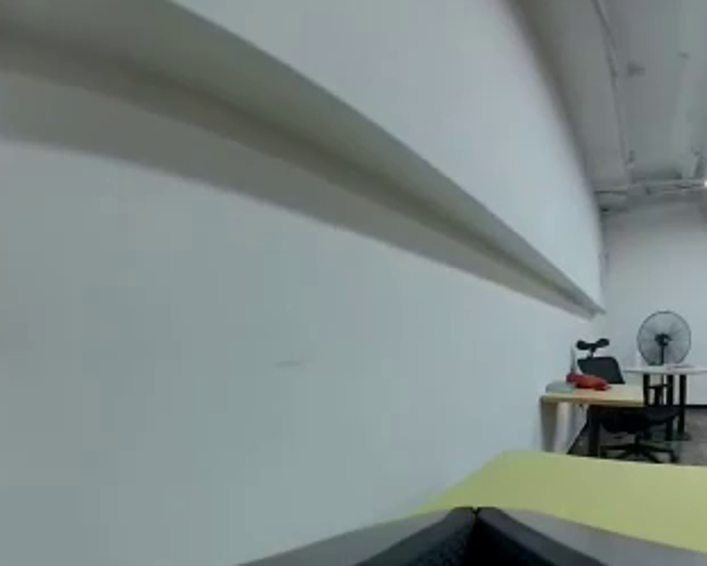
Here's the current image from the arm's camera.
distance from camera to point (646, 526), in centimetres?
32.0 centimetres.

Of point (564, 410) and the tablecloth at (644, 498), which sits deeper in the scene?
Point (564, 410) is deeper.

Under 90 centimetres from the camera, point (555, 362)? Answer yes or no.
No.

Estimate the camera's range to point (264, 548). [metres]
It's 0.541 metres away.

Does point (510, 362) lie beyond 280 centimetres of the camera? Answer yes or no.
No.

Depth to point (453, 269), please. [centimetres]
Somewhere near 113.2 centimetres.

